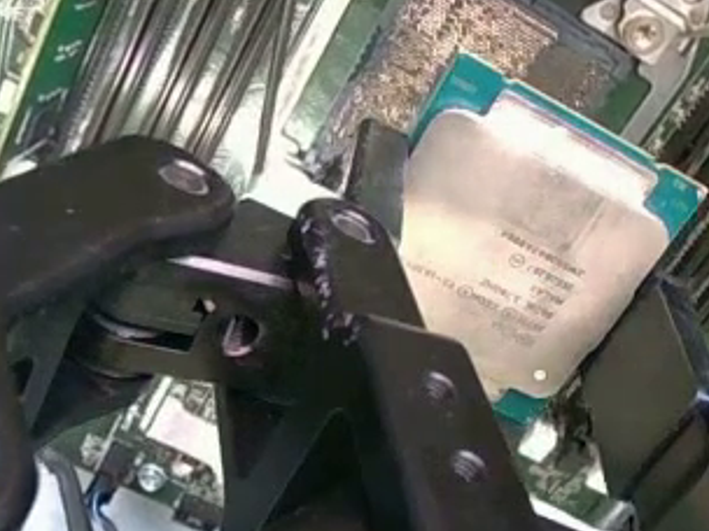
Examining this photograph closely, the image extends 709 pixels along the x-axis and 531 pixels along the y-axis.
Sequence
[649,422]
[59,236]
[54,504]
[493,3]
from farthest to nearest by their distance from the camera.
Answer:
[54,504]
[493,3]
[649,422]
[59,236]

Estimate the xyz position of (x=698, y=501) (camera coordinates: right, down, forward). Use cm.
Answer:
(4.2, 2.9, 10.7)

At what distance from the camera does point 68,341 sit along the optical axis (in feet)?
0.328

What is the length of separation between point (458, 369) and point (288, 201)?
0.436 ft

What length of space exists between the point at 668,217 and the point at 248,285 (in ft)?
0.230

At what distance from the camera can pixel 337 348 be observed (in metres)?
0.092

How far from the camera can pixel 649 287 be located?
0.142m

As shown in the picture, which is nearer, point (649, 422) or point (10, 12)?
point (649, 422)

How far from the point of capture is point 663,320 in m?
0.135

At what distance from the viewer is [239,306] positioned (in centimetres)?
10.5

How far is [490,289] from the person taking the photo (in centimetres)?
14.5

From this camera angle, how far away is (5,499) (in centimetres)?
6.3

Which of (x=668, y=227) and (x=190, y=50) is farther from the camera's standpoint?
(x=190, y=50)

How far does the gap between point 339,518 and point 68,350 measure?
0.040 metres

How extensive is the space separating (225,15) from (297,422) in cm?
12.9

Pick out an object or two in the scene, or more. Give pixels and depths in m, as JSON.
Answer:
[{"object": "cpu", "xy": [535, 259], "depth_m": 0.142}, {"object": "open socket", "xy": [455, 29], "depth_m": 0.198}]

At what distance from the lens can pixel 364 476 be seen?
3.11 inches

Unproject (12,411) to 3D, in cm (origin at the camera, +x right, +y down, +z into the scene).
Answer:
(-2.5, 1.1, 6.9)
